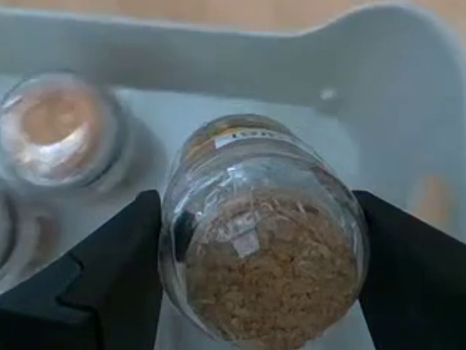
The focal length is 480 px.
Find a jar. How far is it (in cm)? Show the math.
Position in the image: (264, 245)
Edges: (182, 311), (327, 166)
Apparent size = √((327 − 182)² + (311 − 166)²) = 205 px
Actual size ≈ 3.7 cm
Depth = focal length × actual size ÷ apparent size = 480 × 3.7 ÷ 205 = 8.7 cm
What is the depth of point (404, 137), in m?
0.152
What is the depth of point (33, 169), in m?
0.139
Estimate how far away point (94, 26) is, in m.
0.158
